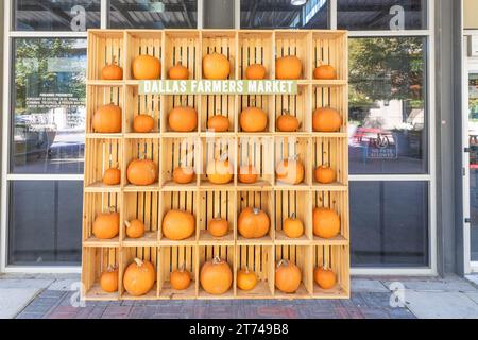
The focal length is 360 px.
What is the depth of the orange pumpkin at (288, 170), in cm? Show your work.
Edge pixels: (275, 170), (304, 170)
Actual size ≈ 27.0 cm
Size in pixels = 304 − 275 = 29 px
Distance from the camera = focal length × actual size / size in pixels = 360 × 27.0 / 29 = 335.2 cm
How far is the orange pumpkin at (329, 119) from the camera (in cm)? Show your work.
Edge pixels: (312, 119), (342, 119)
Actual size ≈ 27.9 cm
Size in pixels = 342 − 312 = 30 px
Distance from the camera = focal length × actual size / size in pixels = 360 × 27.9 / 30 = 334.8 cm
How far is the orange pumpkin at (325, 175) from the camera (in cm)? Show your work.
Edge pixels: (313, 174), (336, 174)
Actual size ≈ 21.5 cm
Size in pixels = 336 − 313 = 23 px
Distance from the camera = focal length × actual size / size in pixels = 360 × 21.5 / 23 = 336.5 cm
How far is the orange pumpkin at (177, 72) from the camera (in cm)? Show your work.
Edge pixels: (167, 72), (189, 72)
Actual size ≈ 19.9 cm
Size in pixels = 189 − 167 = 22 px
Distance from the camera = focal length × actual size / size in pixels = 360 × 19.9 / 22 = 325.6 cm
